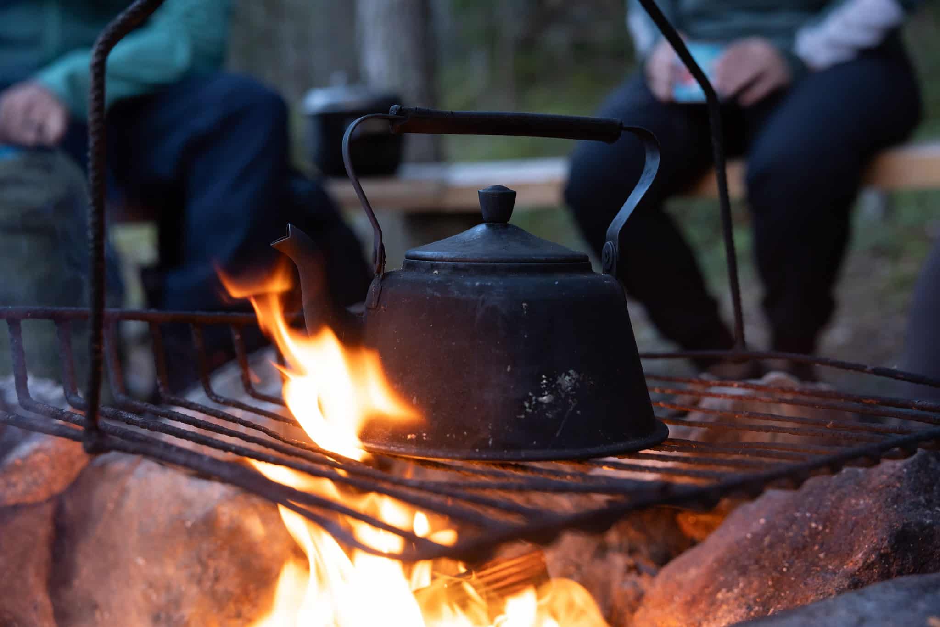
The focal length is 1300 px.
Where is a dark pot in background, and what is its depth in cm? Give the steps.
Position in the image: (366, 137)
Opposite edges: (305, 95), (397, 167)
Size in pixels = sqrt((397 - 305)^2 + (167 - 95)^2) = 117 px
Actual size ≈ 16.9 cm
Depth = focal length * actual size / size in pixels = 1300 * 16.9 / 117 = 187.8 cm
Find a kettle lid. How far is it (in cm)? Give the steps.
Position in the image: (495, 240)
Opposite edges: (405, 253), (585, 255)
Size in pixels = sqrt((585 - 405)^2 + (255 - 253)^2) = 180 px
Actual size ≈ 11.2 cm
Depth = focal length * actual size / size in pixels = 1300 * 11.2 / 180 = 80.9 cm
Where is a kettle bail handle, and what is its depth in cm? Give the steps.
Position in the image: (504, 127)
Opposite edges: (343, 161), (656, 152)
Size in pixels = sqrt((656 - 343)^2 + (161 - 152)^2) = 313 px
Actual size ≈ 19.8 cm
Depth = focal length * actual size / size in pixels = 1300 * 19.8 / 313 = 82.2 cm
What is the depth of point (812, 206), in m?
1.355
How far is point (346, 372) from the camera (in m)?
0.805
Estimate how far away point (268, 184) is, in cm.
140.9
